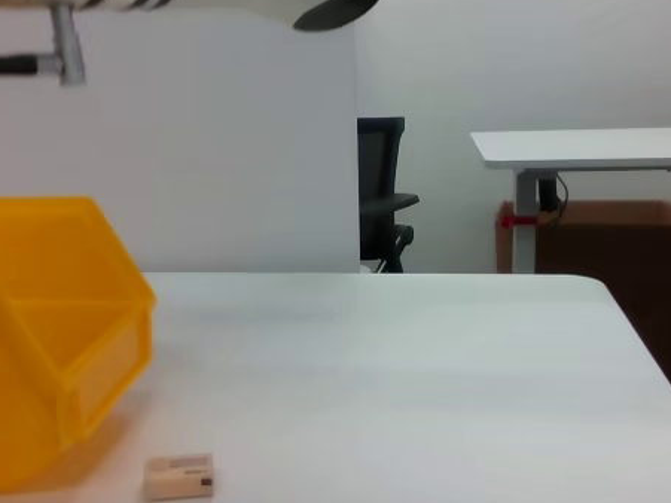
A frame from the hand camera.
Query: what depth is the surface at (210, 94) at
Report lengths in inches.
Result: Around 31.7in
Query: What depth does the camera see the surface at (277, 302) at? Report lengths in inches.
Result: Around 28.5in
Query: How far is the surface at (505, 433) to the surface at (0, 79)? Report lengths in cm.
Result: Around 57.3cm
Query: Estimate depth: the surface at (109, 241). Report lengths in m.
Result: Around 0.511m
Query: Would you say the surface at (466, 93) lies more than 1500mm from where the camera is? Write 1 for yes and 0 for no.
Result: 1
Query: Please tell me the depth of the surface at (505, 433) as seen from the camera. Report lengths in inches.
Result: Around 19.0in
